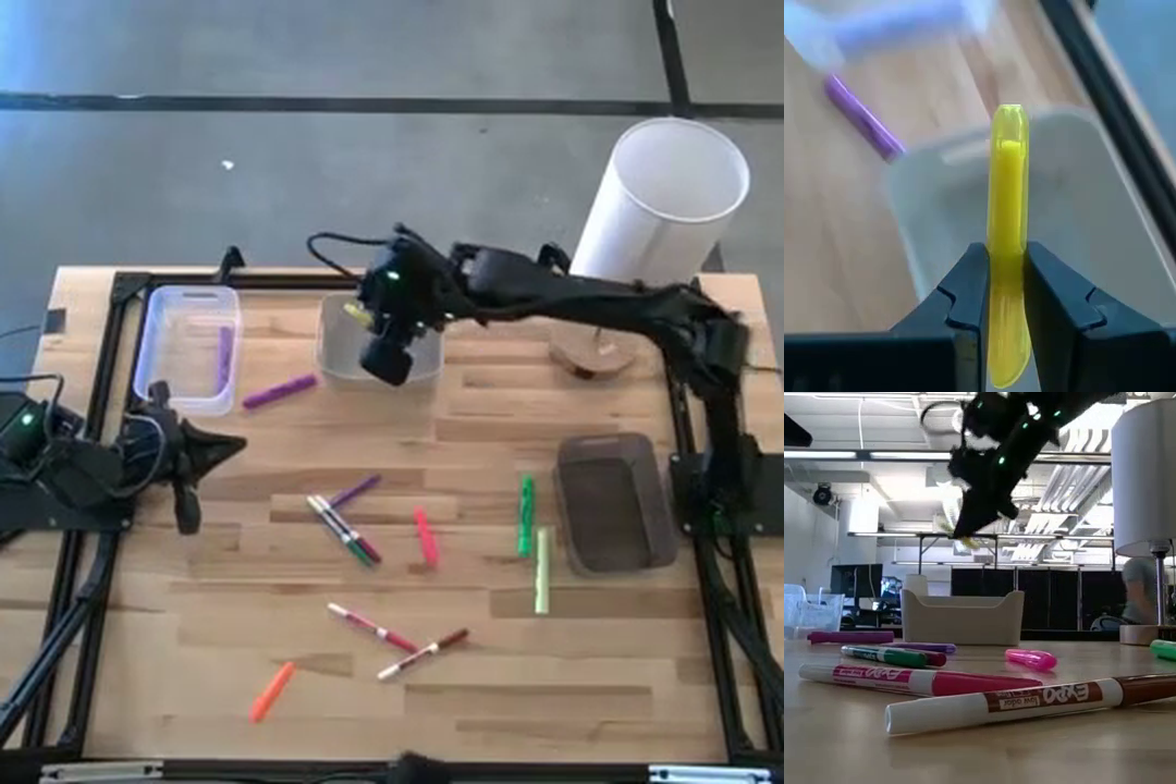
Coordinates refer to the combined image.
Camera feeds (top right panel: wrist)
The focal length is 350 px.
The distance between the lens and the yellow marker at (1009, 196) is 3.8 in.
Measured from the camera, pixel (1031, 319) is 3.5 in away.
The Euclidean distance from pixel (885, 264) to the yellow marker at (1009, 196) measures 7.6 in.
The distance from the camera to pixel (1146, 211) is 11.4 in.
